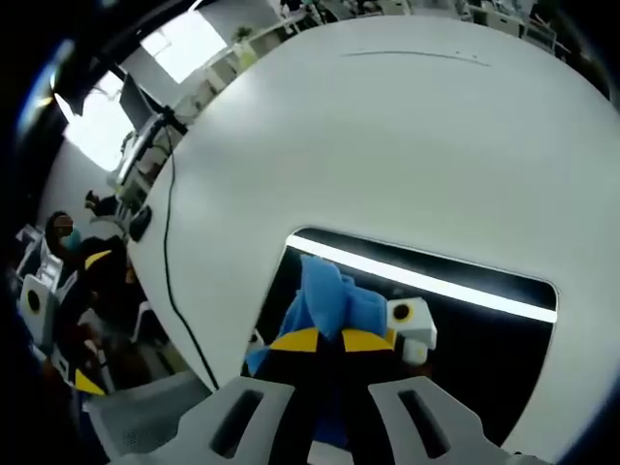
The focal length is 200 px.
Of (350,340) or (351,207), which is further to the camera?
(351,207)

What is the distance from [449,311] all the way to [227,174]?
0.294m

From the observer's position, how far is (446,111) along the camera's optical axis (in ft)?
0.533

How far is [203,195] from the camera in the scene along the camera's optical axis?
26.4 cm

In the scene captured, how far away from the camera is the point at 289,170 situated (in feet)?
0.679

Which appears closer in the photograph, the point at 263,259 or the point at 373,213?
the point at 373,213

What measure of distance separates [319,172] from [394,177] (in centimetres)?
7.2

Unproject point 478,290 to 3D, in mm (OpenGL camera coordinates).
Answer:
(104, -35, -102)

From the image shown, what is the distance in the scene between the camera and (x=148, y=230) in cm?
33.6

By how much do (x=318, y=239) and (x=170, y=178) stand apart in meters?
0.430

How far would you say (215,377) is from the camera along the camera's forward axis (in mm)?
153

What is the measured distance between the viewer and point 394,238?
0.462ft

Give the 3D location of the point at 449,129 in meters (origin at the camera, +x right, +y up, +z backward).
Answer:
(0.128, 0.108, -0.154)

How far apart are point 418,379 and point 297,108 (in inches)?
12.57

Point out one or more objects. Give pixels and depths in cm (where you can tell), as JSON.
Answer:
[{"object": "mirror", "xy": [484, 339]}, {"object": "cloth", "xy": [334, 300], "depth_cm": 10.8}]

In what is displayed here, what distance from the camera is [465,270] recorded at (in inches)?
4.34

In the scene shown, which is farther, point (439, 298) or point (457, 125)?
point (457, 125)

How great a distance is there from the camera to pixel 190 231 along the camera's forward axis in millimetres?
247
